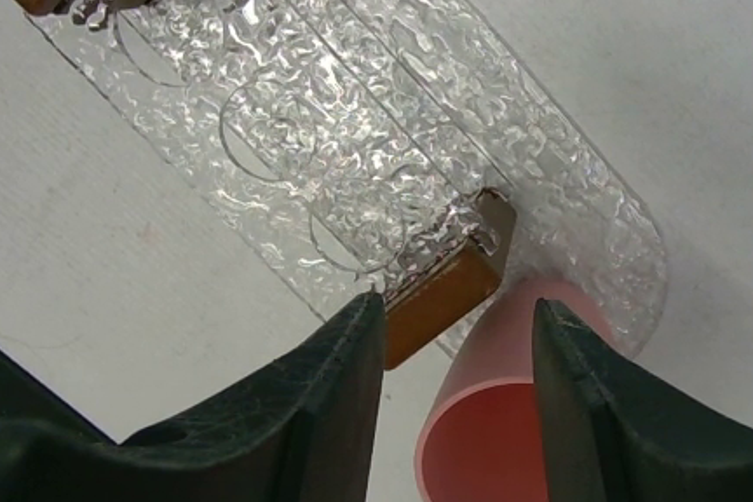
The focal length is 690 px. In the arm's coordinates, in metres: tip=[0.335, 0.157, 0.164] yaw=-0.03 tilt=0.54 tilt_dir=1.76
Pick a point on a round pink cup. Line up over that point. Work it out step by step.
Round pink cup: pixel (478, 457)
Where the gripper would land: (507, 146)
Gap right in the image ~ -0.003 m
Gap up in the image ~ -0.103 m
Image right, in the arm's axes = (cos(yaw), sin(yaw)) = (cos(-0.03), sin(-0.03)) = (1.000, -0.030)
Image up, in the arm's axes = (-sin(yaw), cos(yaw)) = (0.030, 1.000)
Move = gap right * image right + gap up * image up = -0.003 * (1.000, -0.030) + (-0.103) * (0.030, 1.000) = (-0.006, -0.103) m
New position = tip + move = (0.335, 0.157) + (-0.006, -0.103) = (0.329, 0.054) m
Distance to move = sqrt((-0.006)**2 + (-0.103)**2) = 0.103 m
Lined up already (within 0.02 m)? 0.103 >= 0.02, so no
